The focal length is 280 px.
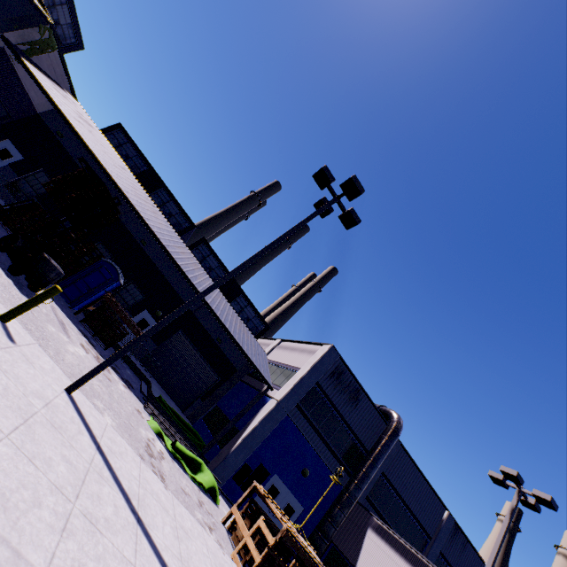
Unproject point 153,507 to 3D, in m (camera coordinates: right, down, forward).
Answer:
(-2.77, 4.78, 6.05)

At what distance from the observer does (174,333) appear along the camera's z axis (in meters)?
21.6

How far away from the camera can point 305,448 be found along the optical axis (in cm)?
1714

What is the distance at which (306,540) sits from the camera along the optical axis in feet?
31.9

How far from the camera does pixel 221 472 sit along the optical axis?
14.8 metres

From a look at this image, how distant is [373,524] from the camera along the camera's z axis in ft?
51.9

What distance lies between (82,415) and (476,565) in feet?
102

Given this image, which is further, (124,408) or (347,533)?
(347,533)

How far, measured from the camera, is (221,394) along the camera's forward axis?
22312 mm

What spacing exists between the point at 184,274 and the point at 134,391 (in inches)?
260

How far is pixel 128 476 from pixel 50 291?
14.4 feet

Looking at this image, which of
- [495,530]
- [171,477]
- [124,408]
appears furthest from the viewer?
[495,530]

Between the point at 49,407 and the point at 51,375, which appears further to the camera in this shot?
the point at 51,375

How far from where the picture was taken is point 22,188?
19.0 metres

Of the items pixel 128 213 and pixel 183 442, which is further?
pixel 128 213

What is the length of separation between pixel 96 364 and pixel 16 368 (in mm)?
6544

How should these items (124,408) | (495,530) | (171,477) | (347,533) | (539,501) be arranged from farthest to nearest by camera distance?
1. (495,530)
2. (347,533)
3. (539,501)
4. (124,408)
5. (171,477)

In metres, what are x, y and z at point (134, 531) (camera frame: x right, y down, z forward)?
(-2.50, 4.15, 4.75)

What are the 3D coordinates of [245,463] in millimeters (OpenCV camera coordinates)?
(-2052, 9827, 15453)

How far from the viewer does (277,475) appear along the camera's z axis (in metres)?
16.2

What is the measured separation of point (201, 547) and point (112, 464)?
3.18 m

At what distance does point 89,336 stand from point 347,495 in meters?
16.8

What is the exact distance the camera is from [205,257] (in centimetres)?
2656
